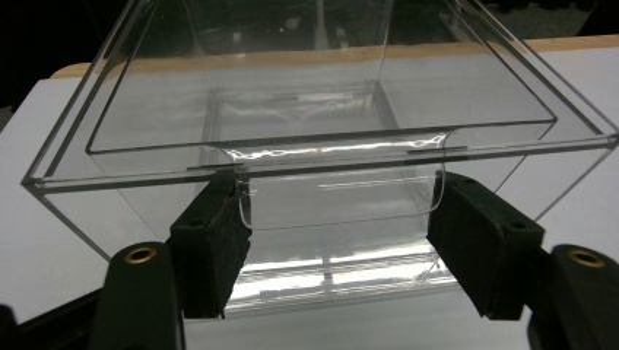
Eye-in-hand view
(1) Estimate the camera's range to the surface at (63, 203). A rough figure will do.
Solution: approx. 0.07 meters
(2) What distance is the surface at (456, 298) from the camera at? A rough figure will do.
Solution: approx. 0.17 meters
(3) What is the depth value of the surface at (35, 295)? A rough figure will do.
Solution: approx. 0.17 meters
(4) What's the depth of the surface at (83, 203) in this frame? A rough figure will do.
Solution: approx. 0.07 meters
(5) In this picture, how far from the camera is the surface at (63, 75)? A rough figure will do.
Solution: approx. 0.30 meters
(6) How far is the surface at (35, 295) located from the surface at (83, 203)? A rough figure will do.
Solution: approx. 0.15 meters
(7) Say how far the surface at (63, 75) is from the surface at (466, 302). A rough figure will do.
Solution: approx. 0.39 meters
